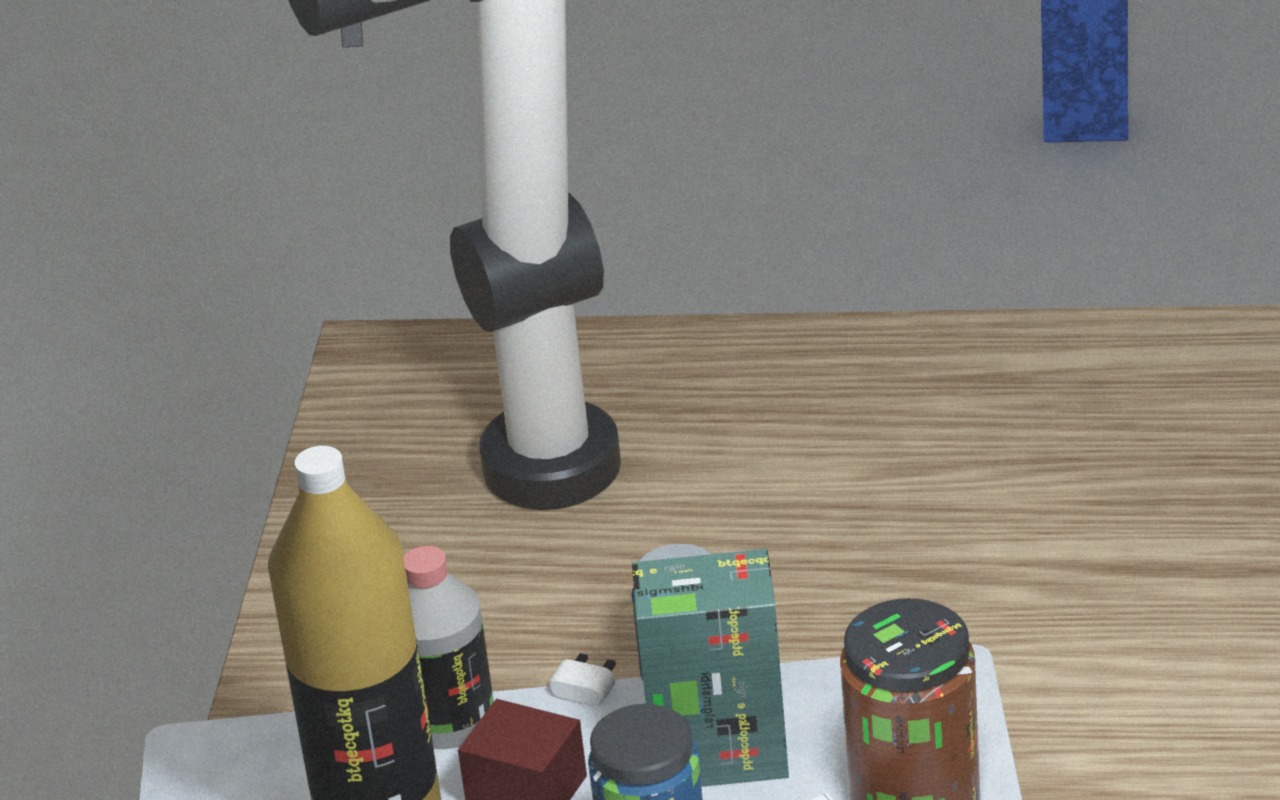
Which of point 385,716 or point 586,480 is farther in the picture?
point 586,480

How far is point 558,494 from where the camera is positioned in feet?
8.811

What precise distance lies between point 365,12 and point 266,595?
0.452 meters

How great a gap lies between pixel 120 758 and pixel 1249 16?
199.4 cm

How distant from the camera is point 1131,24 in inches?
191.97

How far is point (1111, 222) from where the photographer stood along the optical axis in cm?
447.6

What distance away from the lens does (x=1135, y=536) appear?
2611 mm

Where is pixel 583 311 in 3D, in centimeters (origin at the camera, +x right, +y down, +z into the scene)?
(-7.1, -11.1, 441.4)

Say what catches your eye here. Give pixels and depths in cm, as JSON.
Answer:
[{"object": "bottle", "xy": [350, 643], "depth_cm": 227.6}]

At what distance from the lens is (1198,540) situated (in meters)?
2.601

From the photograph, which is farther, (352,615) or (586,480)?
(586,480)

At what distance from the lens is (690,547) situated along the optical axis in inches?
97.85

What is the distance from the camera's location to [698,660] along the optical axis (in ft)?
7.736

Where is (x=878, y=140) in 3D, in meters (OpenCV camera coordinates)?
(0.318, -0.346, 4.685)

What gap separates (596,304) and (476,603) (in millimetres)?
1997

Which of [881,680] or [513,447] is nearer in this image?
[881,680]

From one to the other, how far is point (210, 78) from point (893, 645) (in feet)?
9.370

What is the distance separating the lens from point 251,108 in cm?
489.3
